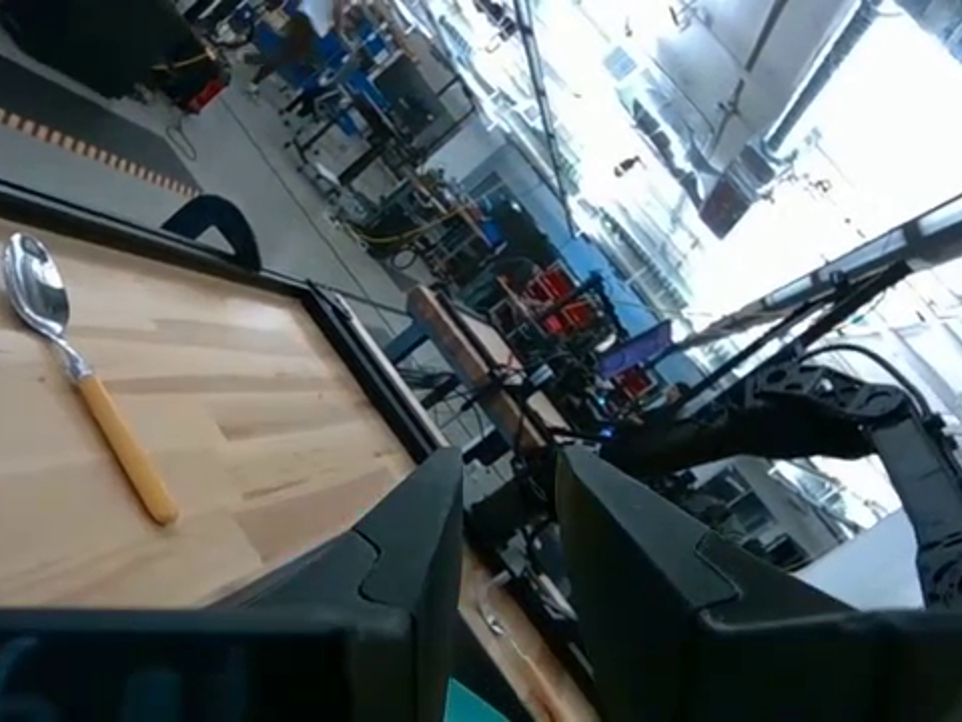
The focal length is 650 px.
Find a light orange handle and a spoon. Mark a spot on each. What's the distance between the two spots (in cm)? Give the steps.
Light orange handle: at (135, 460), depth: about 36.3 cm
Spoon: at (33, 277), depth: about 37.7 cm
Offset across the image: about 12.5 cm
Depth offset = 37.7 - 36.3 = 1.4 cm
Straight-line distance = sqrt(offset across the image^2 + depth offset^2) = sqrt(12.5^2 + 1.4^2) = 12.6 cm
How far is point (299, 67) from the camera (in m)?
5.447
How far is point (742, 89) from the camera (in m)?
4.077
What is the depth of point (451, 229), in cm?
535.9
